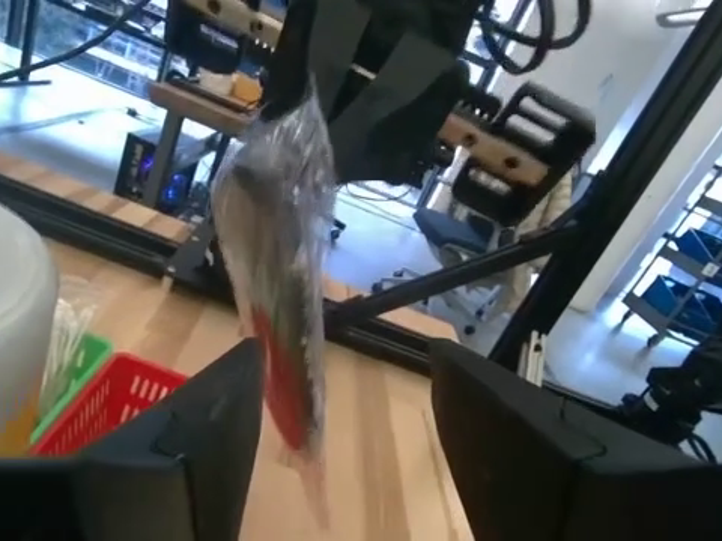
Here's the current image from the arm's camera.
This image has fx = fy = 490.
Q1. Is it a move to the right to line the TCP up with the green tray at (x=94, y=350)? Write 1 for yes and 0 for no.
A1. 0

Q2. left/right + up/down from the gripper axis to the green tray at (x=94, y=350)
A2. left by 165 millimetres, then down by 113 millimetres

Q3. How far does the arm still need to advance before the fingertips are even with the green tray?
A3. 209 millimetres

